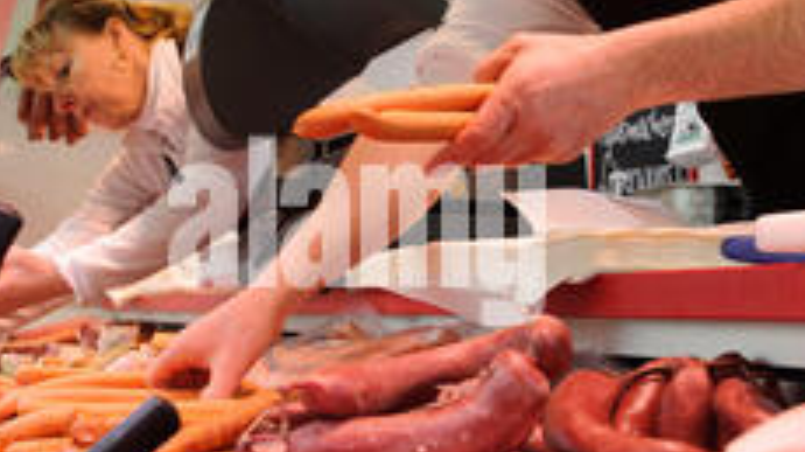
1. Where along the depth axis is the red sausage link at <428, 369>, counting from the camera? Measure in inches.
about 26.6 in
